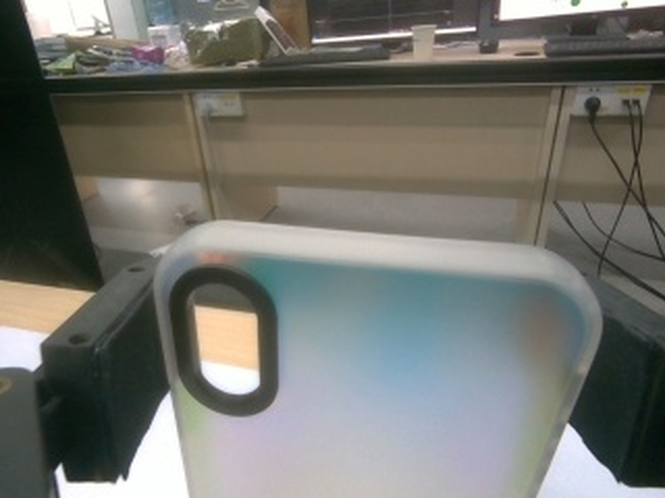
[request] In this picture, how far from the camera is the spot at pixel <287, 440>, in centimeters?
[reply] 8.2 cm
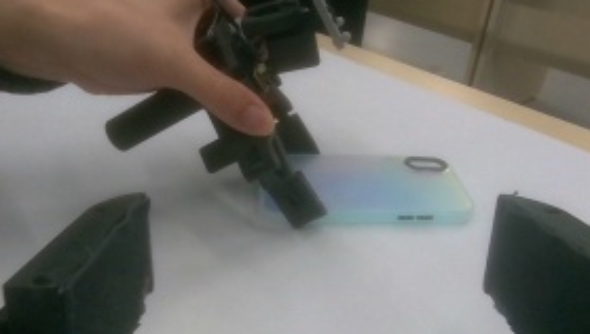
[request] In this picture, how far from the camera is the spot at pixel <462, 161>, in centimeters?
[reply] 38.6 cm
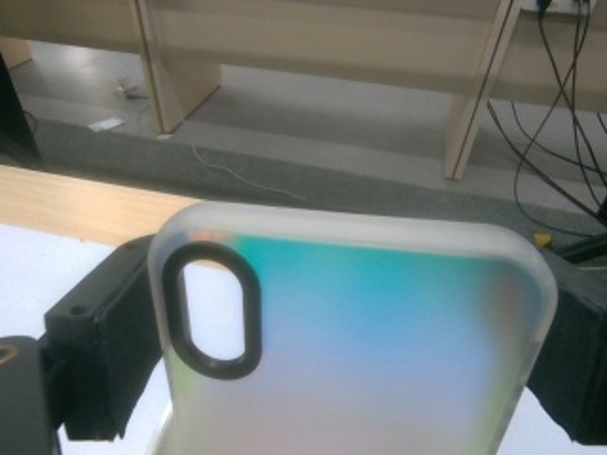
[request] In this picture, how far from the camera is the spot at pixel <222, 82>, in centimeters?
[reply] 215.6 cm
